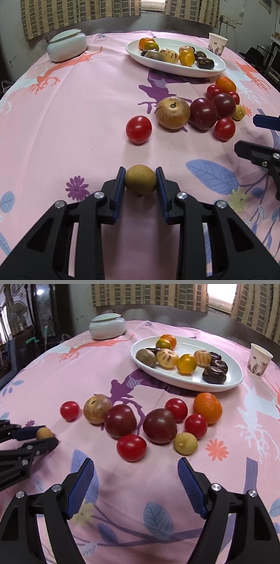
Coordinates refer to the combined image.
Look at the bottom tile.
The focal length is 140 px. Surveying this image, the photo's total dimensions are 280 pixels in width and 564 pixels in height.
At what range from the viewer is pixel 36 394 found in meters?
0.235

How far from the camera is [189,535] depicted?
0.320 ft

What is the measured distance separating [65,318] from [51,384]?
131.0 centimetres

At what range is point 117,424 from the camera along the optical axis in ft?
0.499

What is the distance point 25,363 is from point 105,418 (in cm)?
178.4

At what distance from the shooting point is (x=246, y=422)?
17.8 cm

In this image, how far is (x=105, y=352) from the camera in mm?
328

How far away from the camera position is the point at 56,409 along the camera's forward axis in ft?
0.678

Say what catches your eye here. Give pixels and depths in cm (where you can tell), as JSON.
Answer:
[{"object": "patterned paper cup", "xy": [259, 361]}, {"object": "white lidded ceramic jar", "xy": [107, 328], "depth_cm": 37.3}, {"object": "pale yellow round fruit", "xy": [185, 443], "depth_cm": 14.2}]

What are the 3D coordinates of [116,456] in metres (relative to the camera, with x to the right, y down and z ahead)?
(-0.027, 0.038, 0.157)

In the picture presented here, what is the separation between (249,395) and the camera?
0.217m

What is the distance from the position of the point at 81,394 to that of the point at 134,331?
364 millimetres

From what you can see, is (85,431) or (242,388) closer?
(85,431)

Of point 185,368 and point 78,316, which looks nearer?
point 185,368

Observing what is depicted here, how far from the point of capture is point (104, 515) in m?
0.114

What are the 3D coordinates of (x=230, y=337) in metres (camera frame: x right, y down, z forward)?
(0.647, -0.614, 0.681)

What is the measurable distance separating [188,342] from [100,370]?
10.21 inches
